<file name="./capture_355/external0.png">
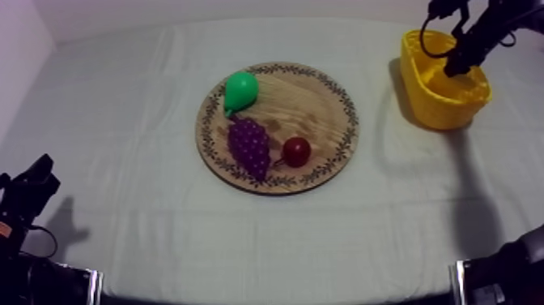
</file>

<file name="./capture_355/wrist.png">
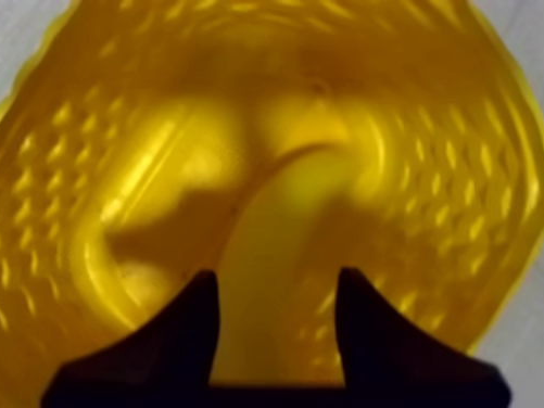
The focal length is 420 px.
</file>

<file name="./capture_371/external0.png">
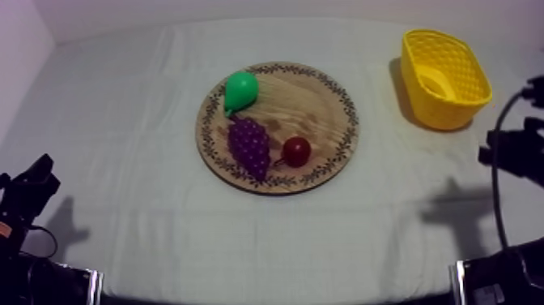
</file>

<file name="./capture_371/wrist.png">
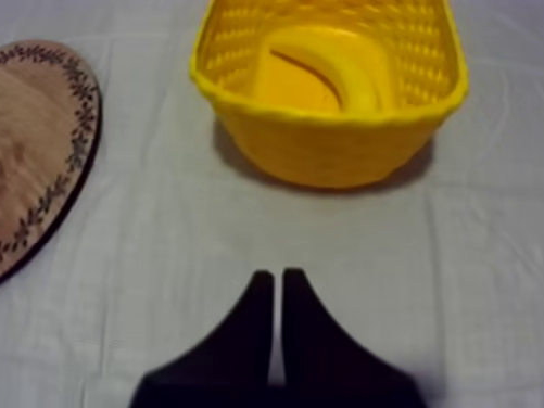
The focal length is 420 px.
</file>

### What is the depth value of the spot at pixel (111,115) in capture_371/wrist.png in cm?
35.6 cm

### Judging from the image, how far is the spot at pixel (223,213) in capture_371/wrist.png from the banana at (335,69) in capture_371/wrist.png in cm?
16.7 cm

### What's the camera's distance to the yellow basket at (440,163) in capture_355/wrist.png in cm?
18.4 cm

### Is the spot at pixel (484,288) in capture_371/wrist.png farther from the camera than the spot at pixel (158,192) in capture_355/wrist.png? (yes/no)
Yes

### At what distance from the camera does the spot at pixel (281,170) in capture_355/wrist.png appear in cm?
20.9 cm

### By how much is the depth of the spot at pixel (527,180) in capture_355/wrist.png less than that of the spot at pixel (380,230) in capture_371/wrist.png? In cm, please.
15.6 cm

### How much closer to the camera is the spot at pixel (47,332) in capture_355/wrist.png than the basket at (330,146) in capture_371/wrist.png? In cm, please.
9.7 cm

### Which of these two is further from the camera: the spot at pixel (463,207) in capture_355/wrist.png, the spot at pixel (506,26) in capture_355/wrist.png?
The spot at pixel (506,26) in capture_355/wrist.png

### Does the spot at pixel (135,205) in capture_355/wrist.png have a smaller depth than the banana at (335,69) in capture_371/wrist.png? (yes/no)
Yes

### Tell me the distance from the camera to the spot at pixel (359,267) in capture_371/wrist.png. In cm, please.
29.2 cm

